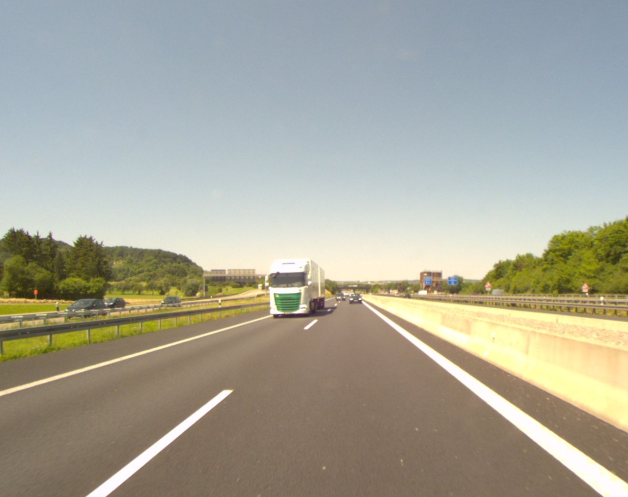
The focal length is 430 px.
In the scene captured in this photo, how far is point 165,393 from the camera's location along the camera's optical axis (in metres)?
7.47

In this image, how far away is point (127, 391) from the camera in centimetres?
769

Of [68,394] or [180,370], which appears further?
[180,370]

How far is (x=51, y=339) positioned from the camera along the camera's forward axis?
46.6 ft

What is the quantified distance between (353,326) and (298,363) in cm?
1015

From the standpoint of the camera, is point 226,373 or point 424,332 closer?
point 226,373

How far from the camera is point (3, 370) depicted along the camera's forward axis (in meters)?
10.9

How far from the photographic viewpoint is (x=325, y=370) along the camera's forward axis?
9.11 metres

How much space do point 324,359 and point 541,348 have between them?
5452mm

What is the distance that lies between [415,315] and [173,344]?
10.7m

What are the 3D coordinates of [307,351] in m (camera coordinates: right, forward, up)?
(-0.14, 11.97, -2.95)

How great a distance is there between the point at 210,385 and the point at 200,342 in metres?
7.69

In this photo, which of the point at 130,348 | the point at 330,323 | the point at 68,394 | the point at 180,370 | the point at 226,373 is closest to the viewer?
the point at 68,394

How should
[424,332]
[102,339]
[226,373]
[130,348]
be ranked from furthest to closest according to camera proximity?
[102,339], [424,332], [130,348], [226,373]

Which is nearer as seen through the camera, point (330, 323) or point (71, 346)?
point (71, 346)

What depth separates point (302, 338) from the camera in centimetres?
1548

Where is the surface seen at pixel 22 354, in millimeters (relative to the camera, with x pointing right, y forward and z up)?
(-8871, 13592, -3333)

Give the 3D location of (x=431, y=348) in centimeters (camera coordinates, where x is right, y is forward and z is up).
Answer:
(336, 1164, -283)

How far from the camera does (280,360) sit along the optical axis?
34.8 ft

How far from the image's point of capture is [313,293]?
31.2 metres

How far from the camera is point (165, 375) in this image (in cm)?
913

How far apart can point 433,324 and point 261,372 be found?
26.7 feet

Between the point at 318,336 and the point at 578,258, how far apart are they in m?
77.7
